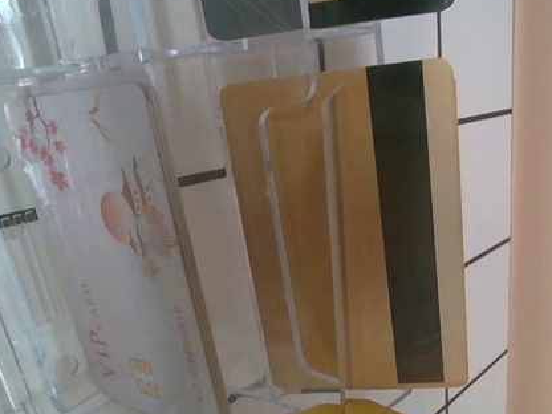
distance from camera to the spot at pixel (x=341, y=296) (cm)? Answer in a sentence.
From the viewpoint of this photo, the spot at pixel (x=341, y=296) is 12.4 cm away.
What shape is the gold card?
The gold card is a rectangle with rounded corners.
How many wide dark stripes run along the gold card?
There is one wide dark stripe on the gold card.
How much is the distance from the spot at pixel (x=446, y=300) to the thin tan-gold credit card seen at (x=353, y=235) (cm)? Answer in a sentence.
As the crow flies, the spot at pixel (x=446, y=300) to the thin tan-gold credit card seen at (x=353, y=235) is 2.9 cm.
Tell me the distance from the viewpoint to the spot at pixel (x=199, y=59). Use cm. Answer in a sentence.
The camera sees the spot at pixel (x=199, y=59) at a depth of 19.9 cm.
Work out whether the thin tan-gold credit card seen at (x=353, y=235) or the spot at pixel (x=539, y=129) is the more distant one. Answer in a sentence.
Comparing how far the thin tan-gold credit card seen at (x=353, y=235) and the spot at pixel (x=539, y=129) are from the camera, the farther is the spot at pixel (x=539, y=129).
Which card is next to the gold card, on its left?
A white card printed with blossoms is to the left of the gold card.
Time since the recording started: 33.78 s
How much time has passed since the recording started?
33.78 s have passed since the recording started.
